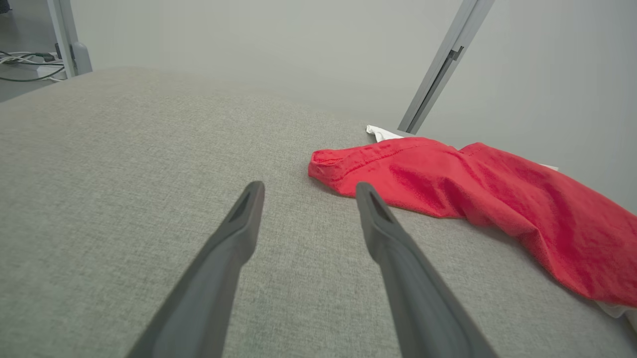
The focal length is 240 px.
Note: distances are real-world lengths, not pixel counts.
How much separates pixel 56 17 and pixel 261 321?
110.4cm

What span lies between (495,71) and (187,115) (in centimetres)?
73.4

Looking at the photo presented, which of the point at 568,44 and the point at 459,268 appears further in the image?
the point at 568,44

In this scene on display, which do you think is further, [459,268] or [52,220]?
[459,268]

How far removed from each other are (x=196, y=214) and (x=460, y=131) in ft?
2.535

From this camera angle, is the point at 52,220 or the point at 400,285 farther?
the point at 52,220

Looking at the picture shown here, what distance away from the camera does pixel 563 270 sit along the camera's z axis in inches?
8.47

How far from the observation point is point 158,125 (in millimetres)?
250

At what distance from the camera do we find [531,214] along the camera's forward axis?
0.237 m

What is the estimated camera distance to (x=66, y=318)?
0.118 m

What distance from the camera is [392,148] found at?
281mm

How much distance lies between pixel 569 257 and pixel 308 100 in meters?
0.627

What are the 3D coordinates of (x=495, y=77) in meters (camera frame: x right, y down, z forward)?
(0.474, -0.254, 0.633)

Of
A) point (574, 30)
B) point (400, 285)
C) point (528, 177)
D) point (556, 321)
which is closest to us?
point (400, 285)

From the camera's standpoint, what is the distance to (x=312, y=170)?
0.229 m

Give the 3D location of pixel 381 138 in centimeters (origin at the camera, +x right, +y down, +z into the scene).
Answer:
(9.3, -4.9, 35.9)

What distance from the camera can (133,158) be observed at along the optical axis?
0.207 metres

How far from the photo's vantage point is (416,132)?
74.6cm

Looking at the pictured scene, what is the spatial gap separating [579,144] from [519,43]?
40.2 centimetres

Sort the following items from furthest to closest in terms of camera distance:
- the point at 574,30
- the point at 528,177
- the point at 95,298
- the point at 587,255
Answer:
the point at 574,30 → the point at 528,177 → the point at 587,255 → the point at 95,298

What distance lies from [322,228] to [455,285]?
4.40 inches

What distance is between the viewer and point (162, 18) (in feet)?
2.020

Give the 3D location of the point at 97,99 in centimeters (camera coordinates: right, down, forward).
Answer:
(-25.5, -8.5, 27.1)
